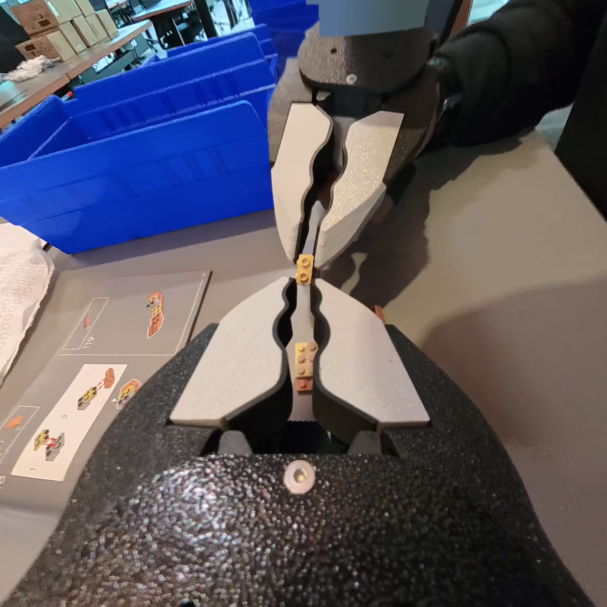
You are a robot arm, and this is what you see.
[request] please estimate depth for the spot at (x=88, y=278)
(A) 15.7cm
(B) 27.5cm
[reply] B
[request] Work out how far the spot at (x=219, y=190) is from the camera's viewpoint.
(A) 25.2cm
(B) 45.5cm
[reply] A
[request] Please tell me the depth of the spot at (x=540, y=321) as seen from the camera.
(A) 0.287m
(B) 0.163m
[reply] B
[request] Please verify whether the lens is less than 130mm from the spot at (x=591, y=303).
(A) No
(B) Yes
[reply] A
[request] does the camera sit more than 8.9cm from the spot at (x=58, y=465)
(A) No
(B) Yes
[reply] B
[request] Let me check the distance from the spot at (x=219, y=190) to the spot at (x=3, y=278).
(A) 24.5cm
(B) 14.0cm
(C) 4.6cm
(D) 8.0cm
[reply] A
